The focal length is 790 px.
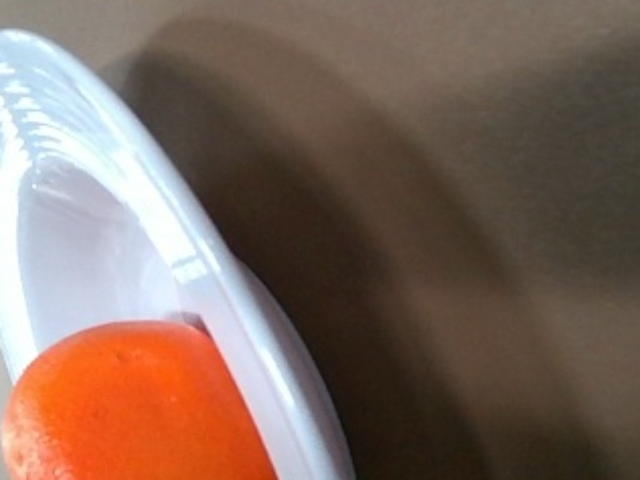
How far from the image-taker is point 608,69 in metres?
0.093

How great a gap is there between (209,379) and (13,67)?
78 millimetres

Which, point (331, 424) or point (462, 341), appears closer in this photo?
point (462, 341)

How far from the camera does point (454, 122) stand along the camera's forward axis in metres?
0.116

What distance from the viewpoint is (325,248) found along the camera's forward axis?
15.5cm

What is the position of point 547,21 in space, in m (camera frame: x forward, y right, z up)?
(0.098, 0.028, 0.027)

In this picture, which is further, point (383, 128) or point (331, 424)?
point (331, 424)

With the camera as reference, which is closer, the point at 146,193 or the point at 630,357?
the point at 630,357

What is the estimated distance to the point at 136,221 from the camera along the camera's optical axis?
7.90 inches

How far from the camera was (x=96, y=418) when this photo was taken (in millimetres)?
168

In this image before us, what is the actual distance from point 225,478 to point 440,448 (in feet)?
0.169

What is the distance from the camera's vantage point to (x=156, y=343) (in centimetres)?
18.1

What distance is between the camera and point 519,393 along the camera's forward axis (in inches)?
4.75

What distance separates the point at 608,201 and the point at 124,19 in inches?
5.56

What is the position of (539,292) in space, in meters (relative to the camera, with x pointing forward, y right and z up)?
(0.112, 0.032, -0.008)

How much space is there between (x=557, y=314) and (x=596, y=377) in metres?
0.010

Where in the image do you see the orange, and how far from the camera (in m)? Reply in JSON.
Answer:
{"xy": [144, 470], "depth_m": 0.164}

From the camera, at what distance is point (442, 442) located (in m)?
0.141

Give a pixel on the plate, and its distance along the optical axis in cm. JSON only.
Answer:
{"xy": [35, 136], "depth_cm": 18.4}
